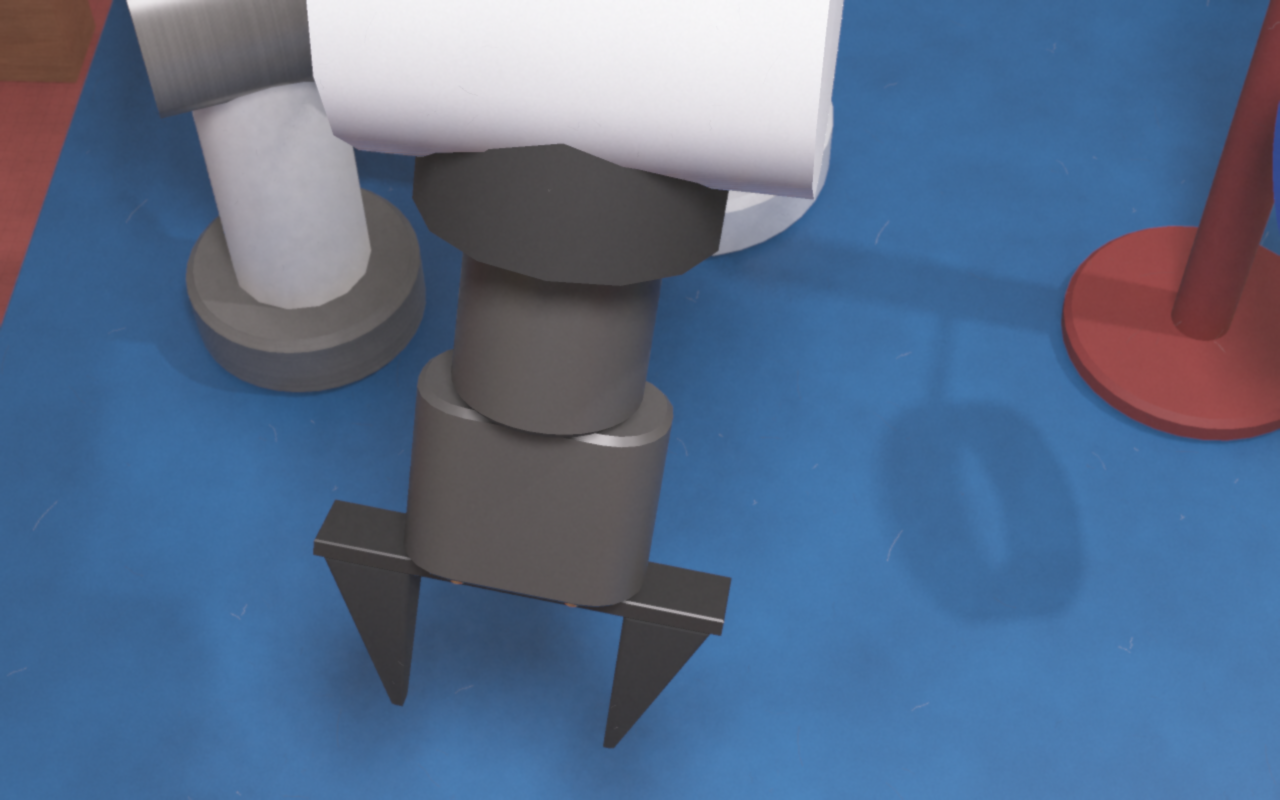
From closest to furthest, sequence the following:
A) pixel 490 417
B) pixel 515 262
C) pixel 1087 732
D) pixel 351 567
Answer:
1. pixel 515 262
2. pixel 490 417
3. pixel 351 567
4. pixel 1087 732

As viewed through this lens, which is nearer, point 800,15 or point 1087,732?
point 800,15

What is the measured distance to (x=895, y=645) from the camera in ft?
2.49

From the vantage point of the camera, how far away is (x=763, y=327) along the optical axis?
0.86 meters

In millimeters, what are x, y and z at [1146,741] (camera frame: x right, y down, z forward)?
(196, 132, 732)

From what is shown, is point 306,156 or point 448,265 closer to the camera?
point 306,156

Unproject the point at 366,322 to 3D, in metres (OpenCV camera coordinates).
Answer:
(-0.119, -0.034, 0.825)

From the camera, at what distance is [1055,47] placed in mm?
982

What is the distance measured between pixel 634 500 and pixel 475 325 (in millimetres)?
69

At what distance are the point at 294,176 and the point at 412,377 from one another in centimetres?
12.0

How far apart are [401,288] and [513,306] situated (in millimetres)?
355

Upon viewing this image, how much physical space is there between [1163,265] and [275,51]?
41.4cm

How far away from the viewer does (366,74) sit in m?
0.44

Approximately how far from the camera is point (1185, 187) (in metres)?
0.92

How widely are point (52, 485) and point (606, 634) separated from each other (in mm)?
251

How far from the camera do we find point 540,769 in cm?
72.7

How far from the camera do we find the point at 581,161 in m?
0.45

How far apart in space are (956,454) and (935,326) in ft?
0.24

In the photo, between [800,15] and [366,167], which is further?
[366,167]

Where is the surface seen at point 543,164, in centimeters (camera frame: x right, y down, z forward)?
(-2.3, -5.6, 45.2)

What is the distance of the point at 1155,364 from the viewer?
831 mm

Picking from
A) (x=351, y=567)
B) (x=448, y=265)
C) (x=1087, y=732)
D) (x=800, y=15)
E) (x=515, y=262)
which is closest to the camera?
(x=800, y=15)

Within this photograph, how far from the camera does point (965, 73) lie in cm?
97.0
